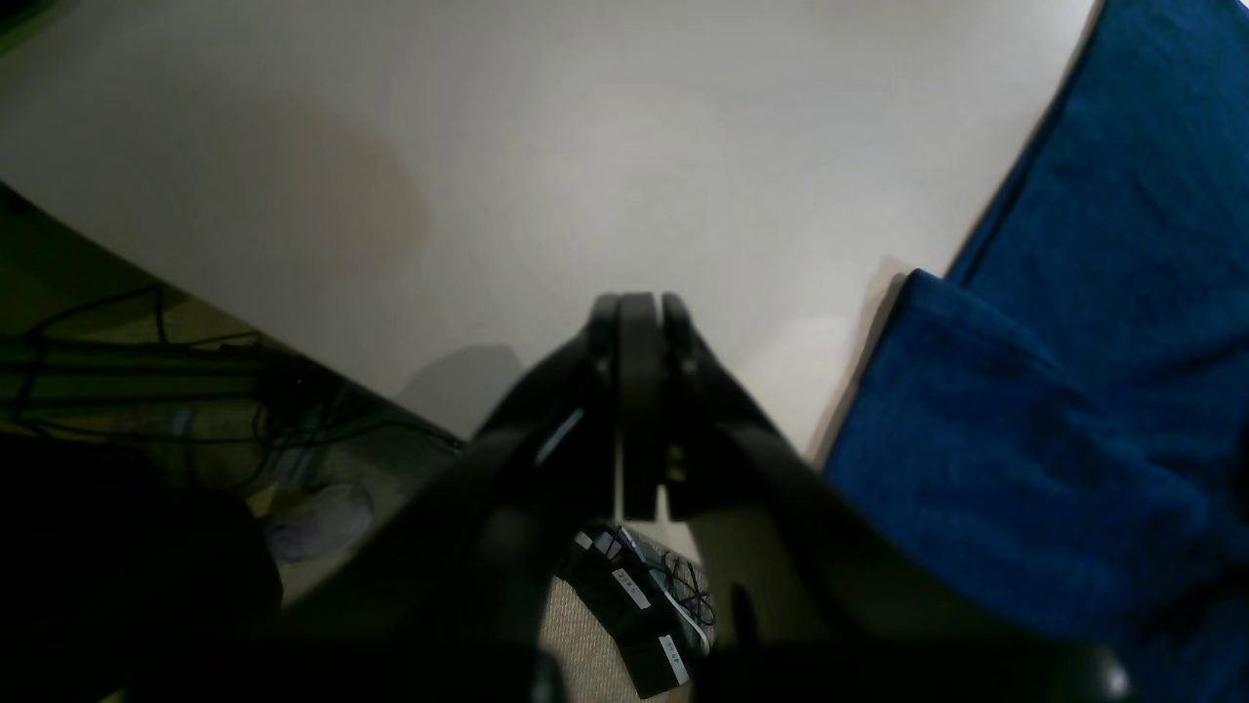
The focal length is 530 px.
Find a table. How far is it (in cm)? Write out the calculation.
Position in the image: (585, 147)
Opposite edges: (70, 226), (971, 226)
Size in pixels = 971 - 70 = 901 px
Actual size ≈ 31.3 cm
Depth = focal length × actual size / size in pixels = 530 × 31.3 / 901 = 18.4 cm
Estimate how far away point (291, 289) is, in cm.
18.0
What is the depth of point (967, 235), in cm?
18.9
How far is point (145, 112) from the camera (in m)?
0.182
